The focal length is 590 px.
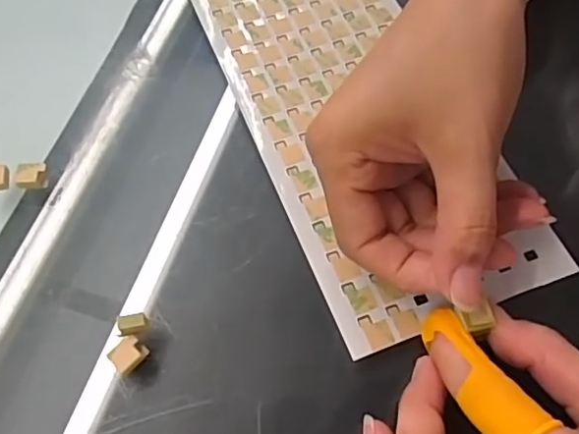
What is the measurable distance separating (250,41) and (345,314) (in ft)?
0.48

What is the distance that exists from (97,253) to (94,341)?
156 mm

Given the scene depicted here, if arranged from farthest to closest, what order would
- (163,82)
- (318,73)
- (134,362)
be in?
(163,82) → (318,73) → (134,362)

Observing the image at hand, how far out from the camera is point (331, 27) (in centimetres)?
29.5

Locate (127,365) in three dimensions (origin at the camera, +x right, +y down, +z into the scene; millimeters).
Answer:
(-60, 55, 215)

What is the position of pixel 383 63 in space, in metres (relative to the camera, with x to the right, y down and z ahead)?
(0.032, -0.052, 0.200)

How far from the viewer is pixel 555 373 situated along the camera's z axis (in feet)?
0.65

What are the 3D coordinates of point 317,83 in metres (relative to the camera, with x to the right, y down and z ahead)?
(0.013, -0.063, 0.279)

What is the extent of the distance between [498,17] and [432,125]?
39 mm

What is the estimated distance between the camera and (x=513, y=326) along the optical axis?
0.21m

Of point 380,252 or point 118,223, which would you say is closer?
point 380,252

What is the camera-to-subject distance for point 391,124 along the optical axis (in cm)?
19.6

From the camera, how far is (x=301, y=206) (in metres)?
0.25

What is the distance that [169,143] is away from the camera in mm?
1014

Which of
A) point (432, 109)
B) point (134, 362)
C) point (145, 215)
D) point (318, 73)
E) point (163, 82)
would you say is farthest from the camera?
point (145, 215)

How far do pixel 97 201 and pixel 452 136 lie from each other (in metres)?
0.89

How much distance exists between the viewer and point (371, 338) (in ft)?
0.73

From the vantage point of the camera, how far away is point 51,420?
972 millimetres

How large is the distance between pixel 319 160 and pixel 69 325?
0.91 m

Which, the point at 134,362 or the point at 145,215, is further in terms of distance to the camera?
the point at 145,215

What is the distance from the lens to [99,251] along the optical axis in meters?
1.02

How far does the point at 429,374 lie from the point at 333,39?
0.550ft
